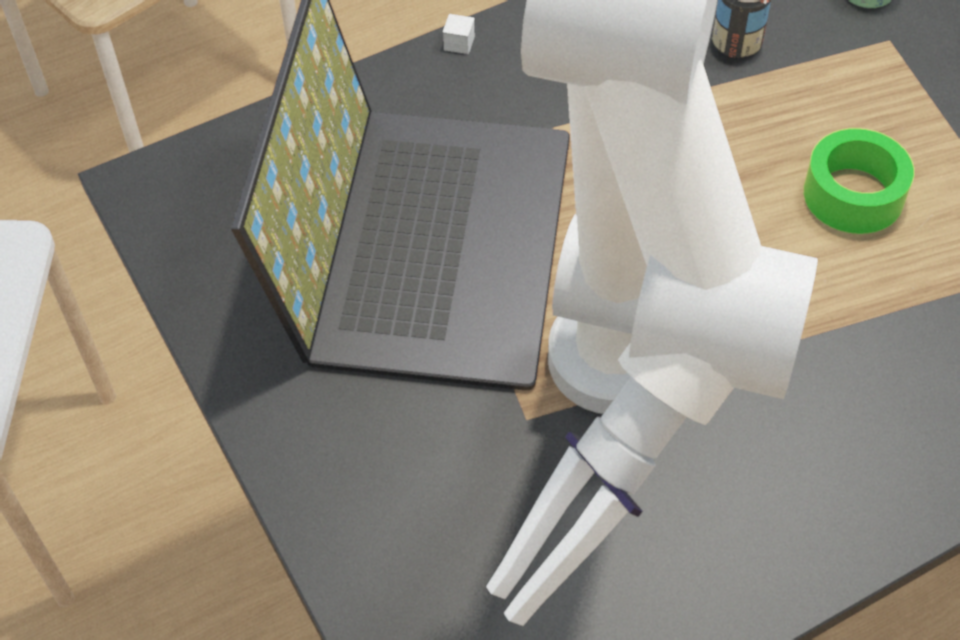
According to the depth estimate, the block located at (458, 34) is 5.6ft from the camera.
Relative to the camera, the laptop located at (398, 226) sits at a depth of 5.1ft.
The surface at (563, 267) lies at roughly 4.3ft from the camera.
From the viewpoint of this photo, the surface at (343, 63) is 5.1ft away.
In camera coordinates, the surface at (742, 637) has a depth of 4.3ft.
